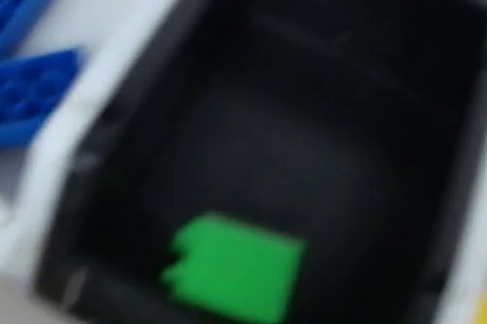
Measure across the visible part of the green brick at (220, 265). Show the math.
Actual size ≈ 4.5 cm
Edge pixels: (173, 250), (293, 288)
Size in the image = √((293 - 173)² + (288 - 250)²) = 126 px
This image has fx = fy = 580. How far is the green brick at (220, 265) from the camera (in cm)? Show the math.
Distance from the camera = focal length × actual size / size in the image = 580 × 4.5 / 126 = 20.7 cm
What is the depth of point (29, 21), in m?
0.267
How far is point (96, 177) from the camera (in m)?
0.170
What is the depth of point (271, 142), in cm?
25.4
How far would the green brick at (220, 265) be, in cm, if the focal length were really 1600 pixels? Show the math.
Distance from the camera = focal length × actual size / size in the image = 1600 × 4.5 / 126 = 57.1 cm
